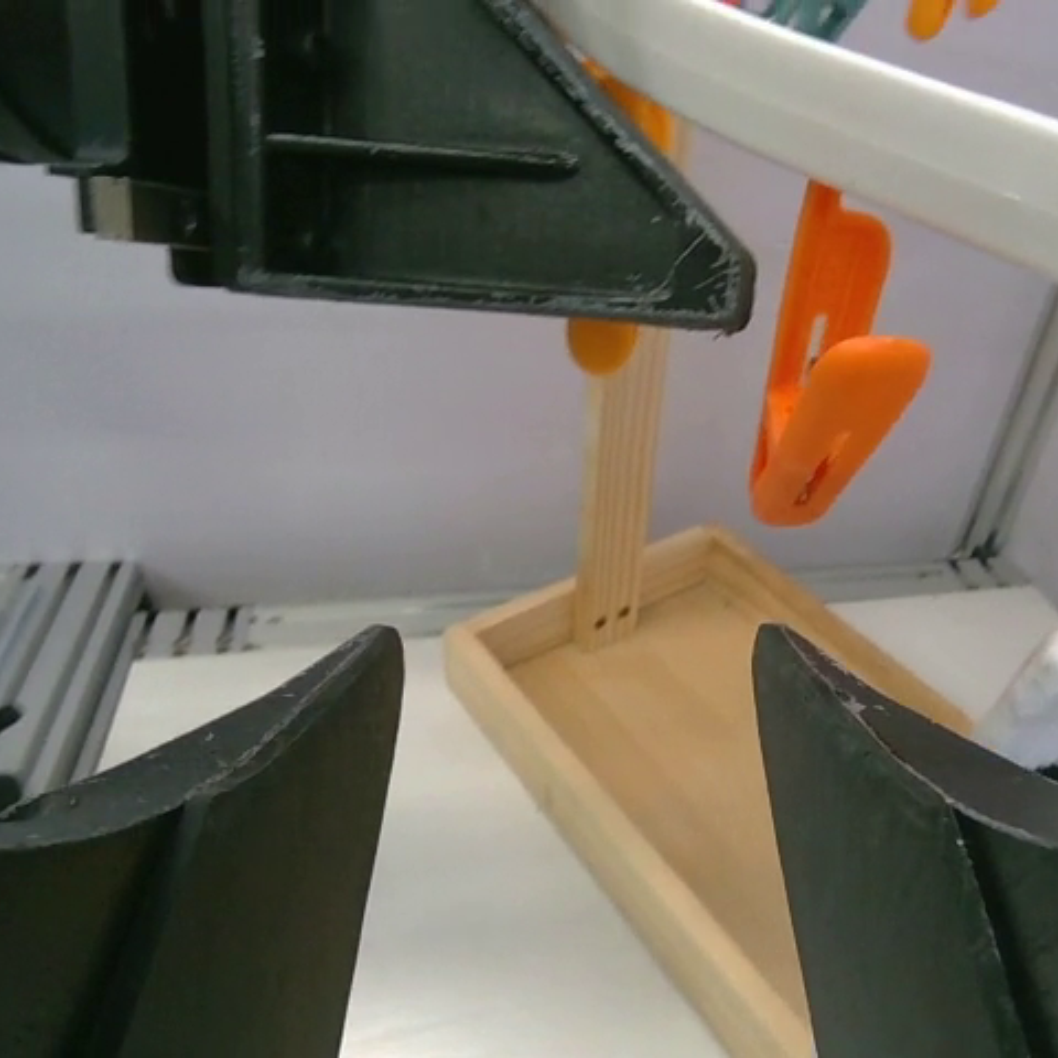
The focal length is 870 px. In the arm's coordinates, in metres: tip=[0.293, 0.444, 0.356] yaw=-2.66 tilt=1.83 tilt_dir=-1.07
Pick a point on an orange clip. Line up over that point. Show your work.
Orange clip: at (827, 419)
Where the gripper would land: below the picture
Gap right in the picture ≈ 0.035 m
Gap up in the picture ≈ 0.011 m
Picture right, in the arm's axes = (cos(yaw), sin(yaw)) = (cos(-2.66), sin(-2.66)) = (-0.886, -0.463)
Picture up, in the arm's axes = (-sin(yaw), cos(yaw)) = (0.463, -0.886)
Move = gap right × picture right + gap up × picture up = 0.035 × (-0.886, -0.463) + 0.011 × (0.463, -0.886) = (-0.026, -0.026) m
New position = tip + move = (0.293, 0.444) + (-0.026, -0.026) = (0.267, 0.418) m
Length of the move = √((-0.026)² + (-0.026)²) = 0.037 m
Lined up already (within 0.02 m)? 0.037 ≥ 0.02, so no
